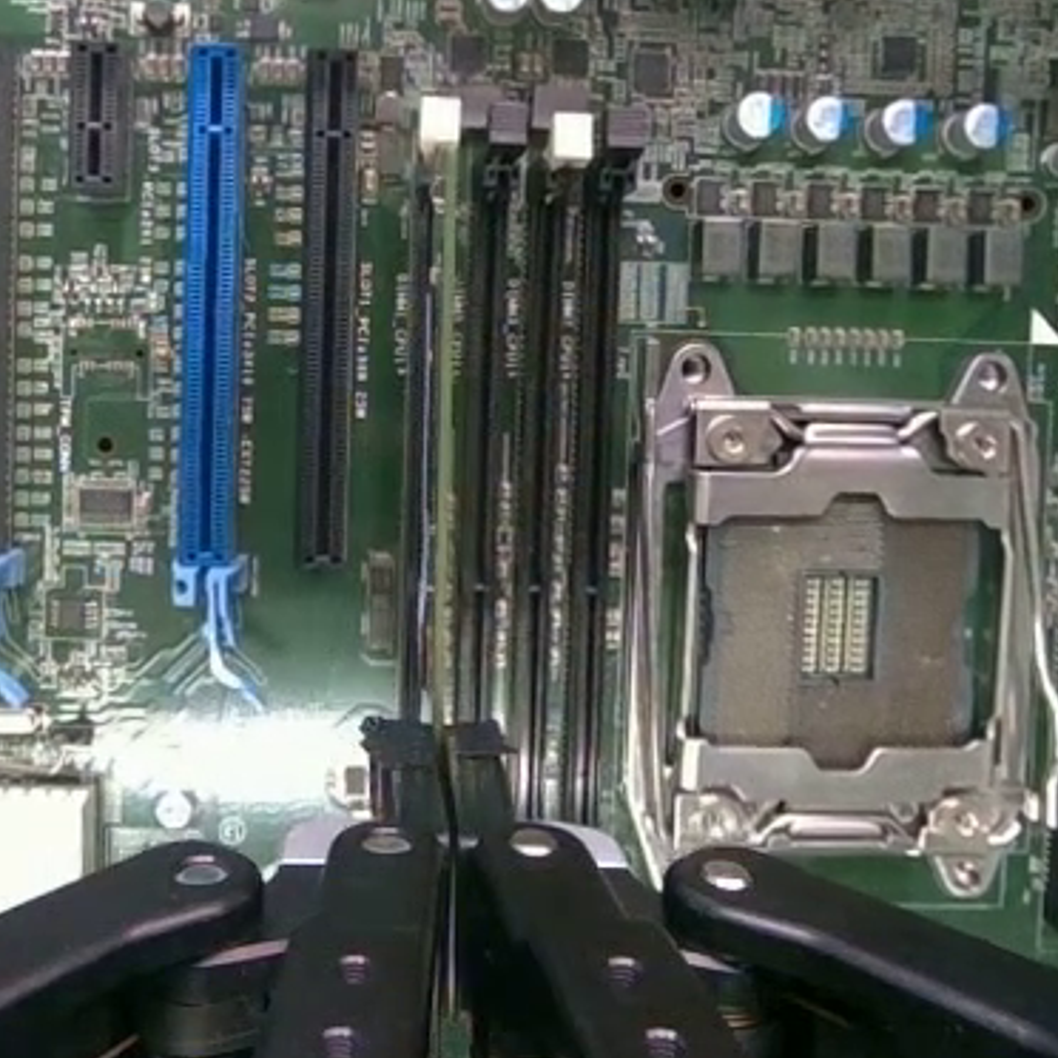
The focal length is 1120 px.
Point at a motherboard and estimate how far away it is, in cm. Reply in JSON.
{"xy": [649, 294], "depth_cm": 20.6}
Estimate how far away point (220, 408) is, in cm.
19.8
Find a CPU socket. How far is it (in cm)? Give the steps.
Location: (837, 629)
Edges: (839, 849), (857, 403)
Size in pixels = sqrt((857 - 839)**2 + (849 - 403)**2) = 446 px
Actual size ~ 8.3 cm
Depth = focal length * actual size / size in pixels = 1120 * 8.3 / 446 = 20.8 cm
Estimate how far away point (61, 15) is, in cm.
20.1
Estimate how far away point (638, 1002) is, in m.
0.07
